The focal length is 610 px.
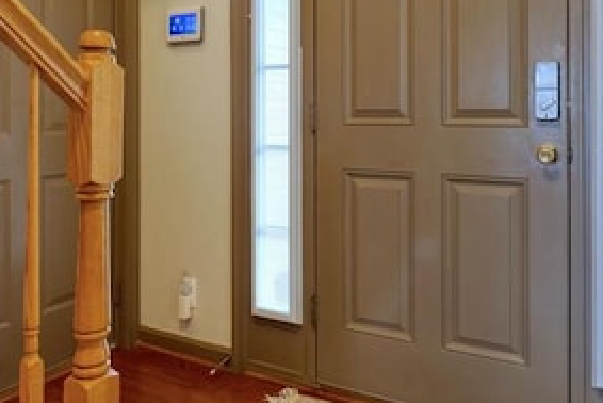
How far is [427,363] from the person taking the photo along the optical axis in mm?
2128

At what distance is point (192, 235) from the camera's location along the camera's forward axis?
2.61 meters

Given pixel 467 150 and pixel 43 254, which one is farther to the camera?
pixel 43 254

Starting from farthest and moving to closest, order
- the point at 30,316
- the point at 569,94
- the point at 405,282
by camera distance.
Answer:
the point at 405,282, the point at 569,94, the point at 30,316

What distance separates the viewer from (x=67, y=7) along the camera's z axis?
7.84 ft

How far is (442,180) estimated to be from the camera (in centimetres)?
201

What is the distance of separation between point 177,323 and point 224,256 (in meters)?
0.40

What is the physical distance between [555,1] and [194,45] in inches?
56.4

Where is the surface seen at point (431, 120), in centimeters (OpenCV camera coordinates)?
(44, -28, 199)

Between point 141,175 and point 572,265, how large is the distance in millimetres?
1799

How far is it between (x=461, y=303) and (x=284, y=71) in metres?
1.06

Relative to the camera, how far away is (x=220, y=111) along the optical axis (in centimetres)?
246

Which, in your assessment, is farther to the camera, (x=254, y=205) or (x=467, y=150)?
(x=254, y=205)

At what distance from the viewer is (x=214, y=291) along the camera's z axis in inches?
102

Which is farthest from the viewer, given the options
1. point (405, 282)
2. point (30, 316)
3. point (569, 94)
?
point (405, 282)

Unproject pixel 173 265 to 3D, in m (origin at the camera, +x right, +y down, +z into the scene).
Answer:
(-0.53, 0.25, 2.69)

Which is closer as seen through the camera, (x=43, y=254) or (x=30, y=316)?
(x=30, y=316)

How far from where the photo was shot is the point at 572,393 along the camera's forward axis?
6.12ft

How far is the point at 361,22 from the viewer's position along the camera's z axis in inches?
82.2

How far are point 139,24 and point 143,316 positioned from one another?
127cm

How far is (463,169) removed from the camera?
1.96 meters

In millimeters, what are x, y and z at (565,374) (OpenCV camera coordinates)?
(813, 518, 1868)

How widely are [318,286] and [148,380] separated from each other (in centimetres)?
76
